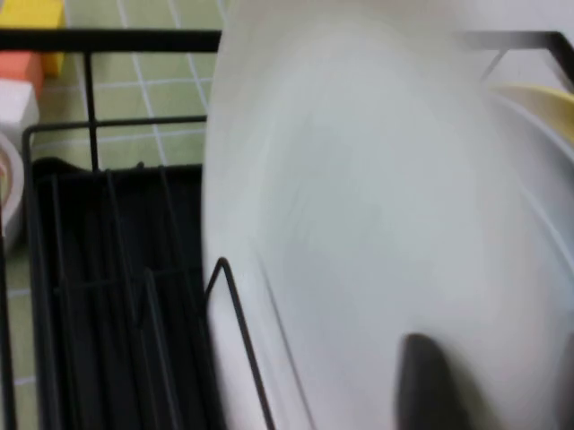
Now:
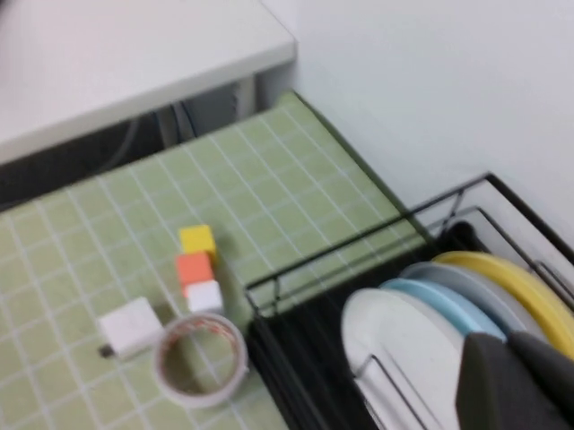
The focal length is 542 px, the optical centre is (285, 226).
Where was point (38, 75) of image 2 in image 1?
out of view
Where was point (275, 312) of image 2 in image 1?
[123, 171]
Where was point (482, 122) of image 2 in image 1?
out of view
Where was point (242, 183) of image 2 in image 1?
out of view
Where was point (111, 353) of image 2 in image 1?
out of view
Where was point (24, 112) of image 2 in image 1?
out of view
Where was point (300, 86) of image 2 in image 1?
out of view
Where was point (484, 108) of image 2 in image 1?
out of view
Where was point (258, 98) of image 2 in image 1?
out of view
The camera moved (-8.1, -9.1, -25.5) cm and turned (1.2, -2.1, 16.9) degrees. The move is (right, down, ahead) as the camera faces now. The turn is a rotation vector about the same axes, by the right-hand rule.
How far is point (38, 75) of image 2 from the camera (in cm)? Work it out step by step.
Match in image 1: out of view, so can't triangulate
Depth by eye: about 77.7 cm
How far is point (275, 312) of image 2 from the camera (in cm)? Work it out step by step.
Match in image 1: (123, 171)
Lens distortion: small
With the camera's turn undone = (123, 171) rotated by (-1.2, 2.1, -16.9) degrees = (137, 229)
Parallax in x = 137 - 275 = -138 px
Pixels from centre = 137 - 285 = -148 px
Depth = (focal length * move right - pixels from centre * move ahead) / parallax = (542 * (-8.1) - (-148) * (-25.5)) / (-138) = (-4390.2 - 3774) / (-138) = -8164.2 / (-138) = 59.2 cm
